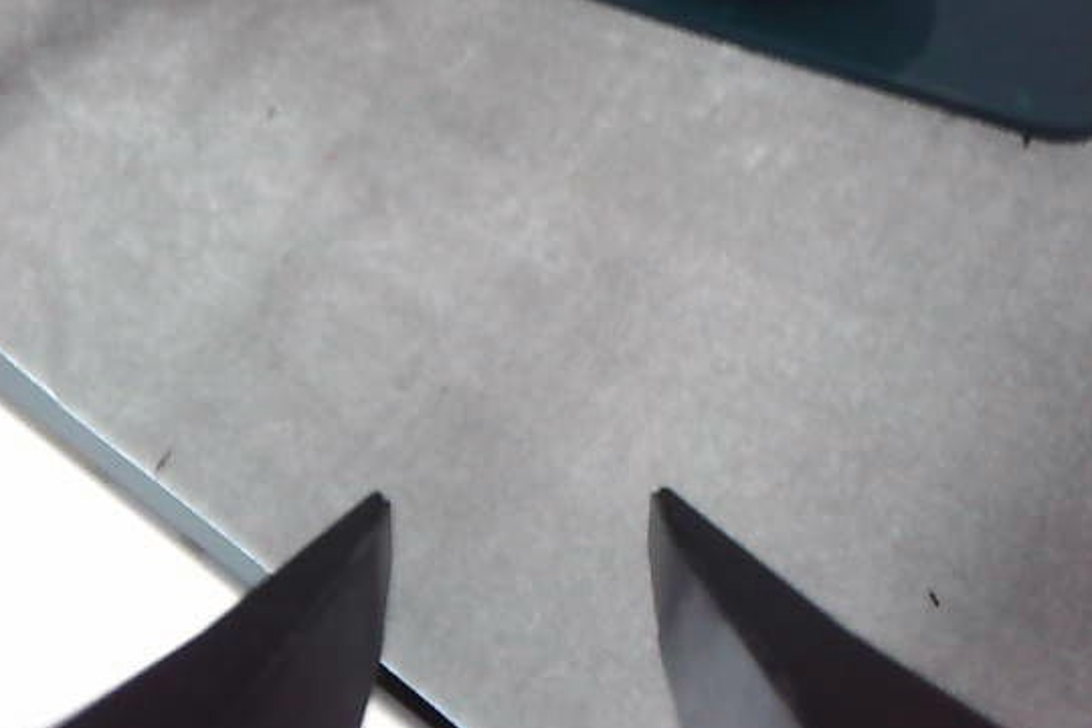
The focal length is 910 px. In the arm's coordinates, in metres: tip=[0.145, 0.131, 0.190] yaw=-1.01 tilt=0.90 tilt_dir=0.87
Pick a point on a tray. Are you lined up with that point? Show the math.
Tray: at (995, 7)
Where the gripper would land if lowered vertically: (724, 657)
Gap right in the image ~ 0.114 m
Gap up in the image ~ 0.207 m
Image right, in the arm's axes = (cos(yaw), sin(yaw)) = (cos(-1.01), sin(-1.01)) = (0.532, -0.847)
Image up, in the arm's axes = (-sin(yaw), cos(yaw)) = (0.847, 0.532)
Move = gap right * image right + gap up * image up = 0.114 * (0.532, -0.847) + 0.207 * (0.847, 0.532) = (0.236, 0.014) m
Target = tip + move = (0.145, 0.131) + (0.236, 0.014) = (0.381, 0.145) m
Distance to move = sqrt(0.236**2 + 0.014**2) = 0.236 m
Lined up (within 0.02 m)? 0.236 >= 0.02, so no
